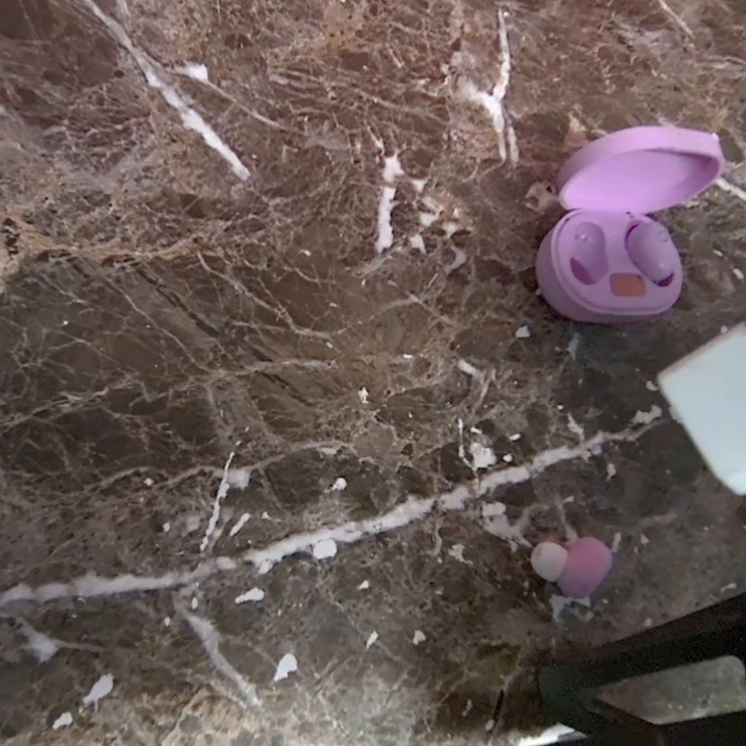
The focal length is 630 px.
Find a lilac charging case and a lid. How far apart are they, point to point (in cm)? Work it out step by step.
Lilac charging case: at (611, 268), depth ≈ 23.9 cm
Lid: at (643, 171), depth ≈ 22.5 cm
Gap across the image ≈ 2.9 cm
Depth gap = 23.9 - 22.5 = 1.4 cm
Straight-line distance = √(gap across the image² + depth gap²) = √(2.9² + 1.4²) = 3.2 cm
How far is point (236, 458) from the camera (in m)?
0.205
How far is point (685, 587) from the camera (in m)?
0.241
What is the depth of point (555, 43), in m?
0.282
